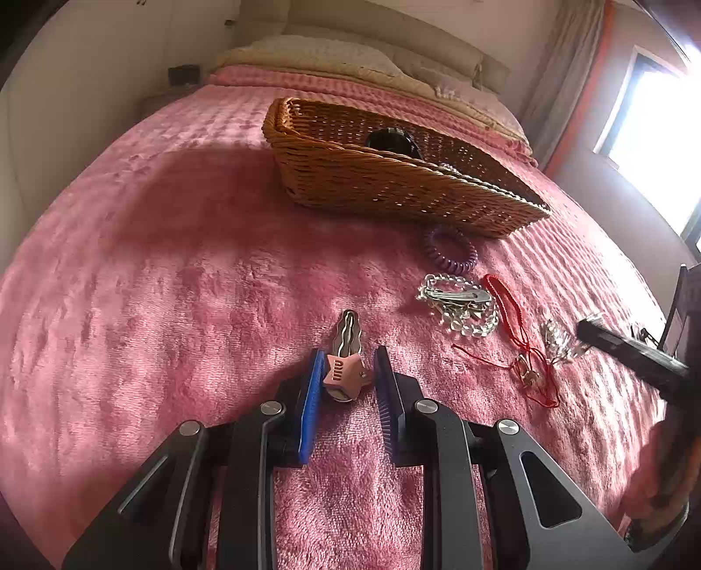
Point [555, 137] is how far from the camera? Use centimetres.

Approximately 135.5cm

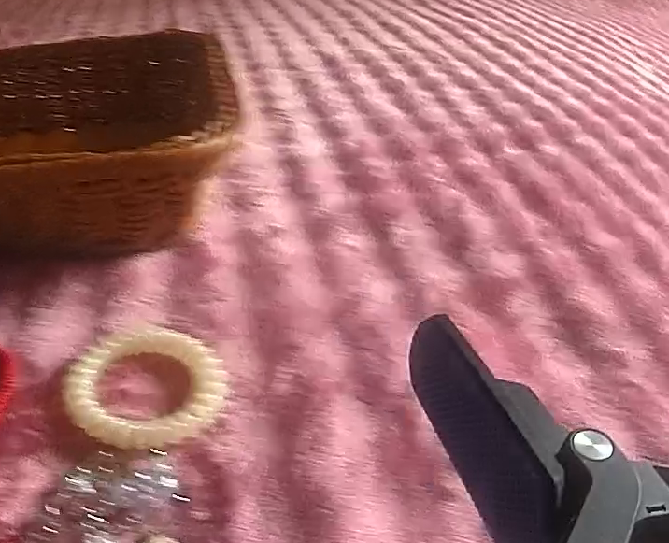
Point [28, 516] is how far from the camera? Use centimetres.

Approximately 14.6cm

